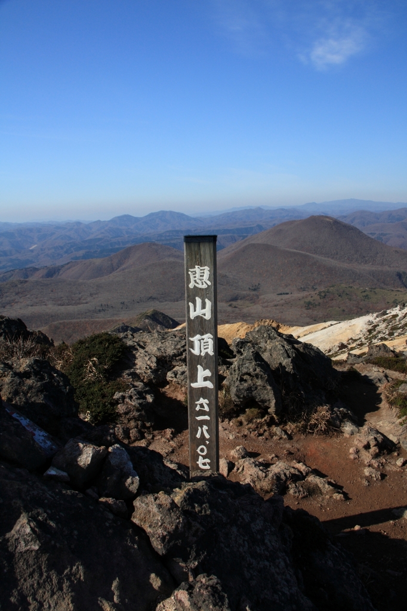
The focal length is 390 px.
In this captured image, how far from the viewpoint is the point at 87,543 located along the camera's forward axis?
113 inches

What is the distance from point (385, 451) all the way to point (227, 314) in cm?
6702

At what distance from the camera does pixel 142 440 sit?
26.2ft

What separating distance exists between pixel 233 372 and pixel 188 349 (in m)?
3.54

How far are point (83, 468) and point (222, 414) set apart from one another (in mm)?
5337

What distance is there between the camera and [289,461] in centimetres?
734

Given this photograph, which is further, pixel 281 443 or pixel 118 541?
pixel 281 443

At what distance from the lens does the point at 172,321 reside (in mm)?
53531

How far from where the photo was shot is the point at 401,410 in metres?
8.72

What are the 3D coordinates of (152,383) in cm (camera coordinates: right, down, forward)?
(-126, 192, 970)

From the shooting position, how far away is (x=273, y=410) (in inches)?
326

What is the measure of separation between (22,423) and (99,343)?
6146 mm

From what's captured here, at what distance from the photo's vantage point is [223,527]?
139 inches

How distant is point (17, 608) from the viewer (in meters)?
2.47

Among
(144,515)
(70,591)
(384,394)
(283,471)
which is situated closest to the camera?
(70,591)

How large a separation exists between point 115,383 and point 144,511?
578 centimetres

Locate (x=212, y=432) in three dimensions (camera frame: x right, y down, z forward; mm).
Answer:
(127, 1744, 5402)

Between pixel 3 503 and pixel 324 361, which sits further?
pixel 324 361

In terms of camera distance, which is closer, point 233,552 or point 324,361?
point 233,552

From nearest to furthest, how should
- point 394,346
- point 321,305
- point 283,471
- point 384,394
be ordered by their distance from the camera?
point 283,471 < point 384,394 < point 394,346 < point 321,305

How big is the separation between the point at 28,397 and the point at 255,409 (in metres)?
4.97

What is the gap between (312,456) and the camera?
24.7 ft

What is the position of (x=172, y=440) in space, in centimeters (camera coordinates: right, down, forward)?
(-63, 275, 800)
